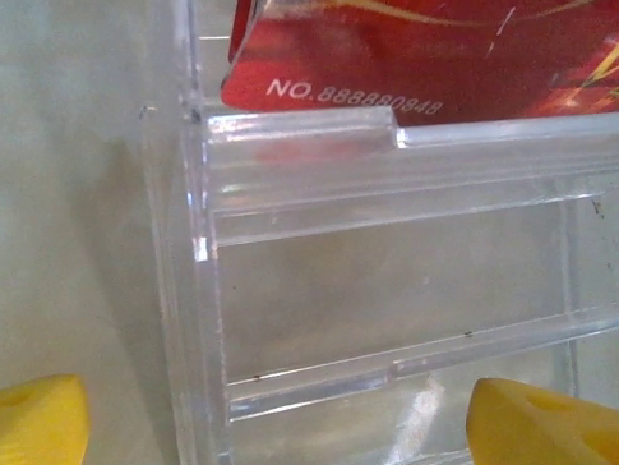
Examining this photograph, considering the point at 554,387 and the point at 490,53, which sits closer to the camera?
the point at 490,53

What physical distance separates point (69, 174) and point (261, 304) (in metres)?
0.049

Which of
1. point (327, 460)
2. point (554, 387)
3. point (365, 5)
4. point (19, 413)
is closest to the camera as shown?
point (365, 5)

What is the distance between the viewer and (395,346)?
0.414 feet

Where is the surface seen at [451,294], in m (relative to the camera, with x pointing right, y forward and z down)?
(0.036, 0.131, 0.016)

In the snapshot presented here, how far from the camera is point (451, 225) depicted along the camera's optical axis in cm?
12.9

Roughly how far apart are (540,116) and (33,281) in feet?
0.319

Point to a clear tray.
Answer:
[384, 280]

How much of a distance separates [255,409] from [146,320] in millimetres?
33

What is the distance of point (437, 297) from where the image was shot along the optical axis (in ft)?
0.424

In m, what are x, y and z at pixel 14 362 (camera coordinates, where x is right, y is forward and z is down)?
(-0.060, 0.097, 0.026)

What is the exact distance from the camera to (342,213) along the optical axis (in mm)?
118

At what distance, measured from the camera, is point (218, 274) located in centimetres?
11.0

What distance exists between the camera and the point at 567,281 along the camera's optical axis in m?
0.143

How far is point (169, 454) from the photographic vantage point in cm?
10.9

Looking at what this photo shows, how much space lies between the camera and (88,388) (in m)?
0.103

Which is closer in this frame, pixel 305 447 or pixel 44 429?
pixel 44 429

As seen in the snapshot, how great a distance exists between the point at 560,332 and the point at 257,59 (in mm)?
125
